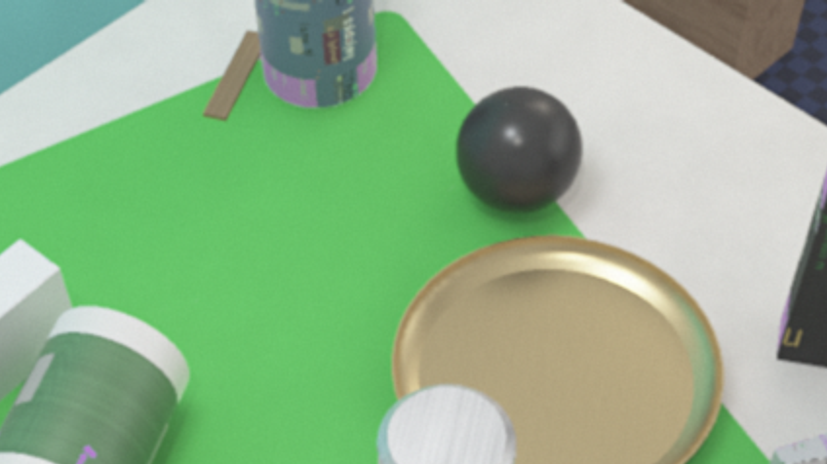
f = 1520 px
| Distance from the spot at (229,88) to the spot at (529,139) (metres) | 0.20 m |
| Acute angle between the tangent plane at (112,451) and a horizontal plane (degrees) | 51° |
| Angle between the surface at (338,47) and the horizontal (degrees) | 90° |
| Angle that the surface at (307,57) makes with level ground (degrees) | 90° |
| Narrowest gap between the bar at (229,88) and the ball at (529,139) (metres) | 0.14 m |
